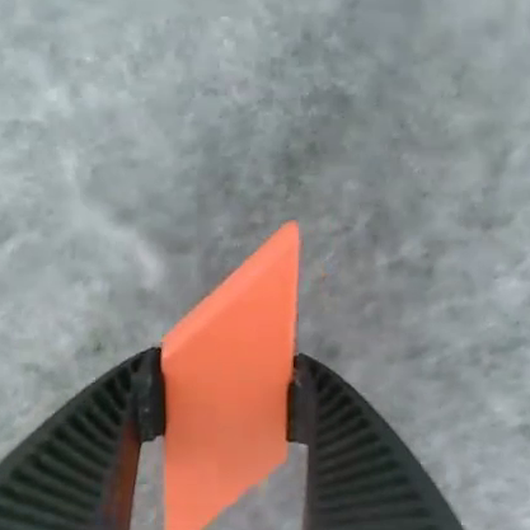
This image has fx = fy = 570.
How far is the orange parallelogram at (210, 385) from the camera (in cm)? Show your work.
Physical size: about 2.6 cm
Edges: (165, 384), (286, 389)
Size in pixels = sqrt((286 - 165)^2 + (389 - 384)^2) = 121 px
Depth = focal length * physical size / size in pixels = 570 * 2.6 / 121 = 12.2 cm
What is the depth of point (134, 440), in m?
0.11
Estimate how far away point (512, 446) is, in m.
0.17
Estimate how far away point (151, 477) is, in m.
0.16
